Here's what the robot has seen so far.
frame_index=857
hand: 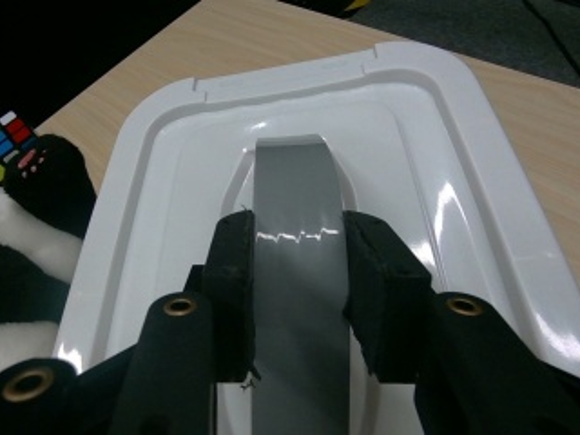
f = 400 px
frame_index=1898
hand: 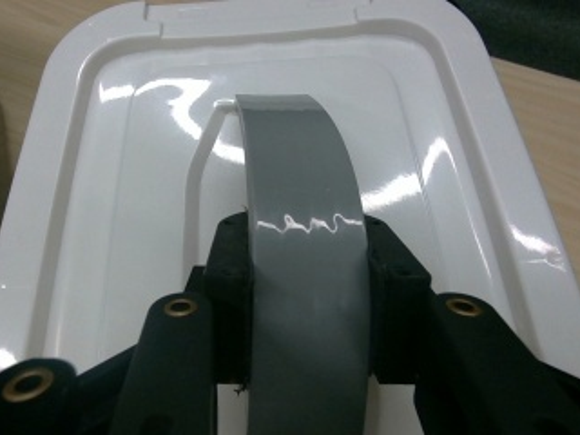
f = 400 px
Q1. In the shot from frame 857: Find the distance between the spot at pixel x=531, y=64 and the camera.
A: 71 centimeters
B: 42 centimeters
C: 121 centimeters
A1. C

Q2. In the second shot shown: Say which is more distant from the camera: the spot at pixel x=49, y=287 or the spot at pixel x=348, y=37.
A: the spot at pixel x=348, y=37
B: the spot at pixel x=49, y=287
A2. A

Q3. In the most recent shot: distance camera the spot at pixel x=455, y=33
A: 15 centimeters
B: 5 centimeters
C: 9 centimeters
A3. A

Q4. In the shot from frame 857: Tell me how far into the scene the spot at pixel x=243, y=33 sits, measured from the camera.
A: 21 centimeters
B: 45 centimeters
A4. B

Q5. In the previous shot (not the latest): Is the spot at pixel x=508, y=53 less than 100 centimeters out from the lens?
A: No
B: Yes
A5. A

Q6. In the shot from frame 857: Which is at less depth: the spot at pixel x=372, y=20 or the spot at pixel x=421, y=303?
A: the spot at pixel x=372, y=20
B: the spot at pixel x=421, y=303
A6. B

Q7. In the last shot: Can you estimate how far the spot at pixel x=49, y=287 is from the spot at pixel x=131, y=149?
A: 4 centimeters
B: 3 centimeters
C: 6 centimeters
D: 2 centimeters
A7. C

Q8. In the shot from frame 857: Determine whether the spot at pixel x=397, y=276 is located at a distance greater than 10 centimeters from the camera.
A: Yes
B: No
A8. B

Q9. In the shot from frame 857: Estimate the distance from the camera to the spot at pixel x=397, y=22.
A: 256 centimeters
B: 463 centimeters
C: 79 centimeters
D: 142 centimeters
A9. D

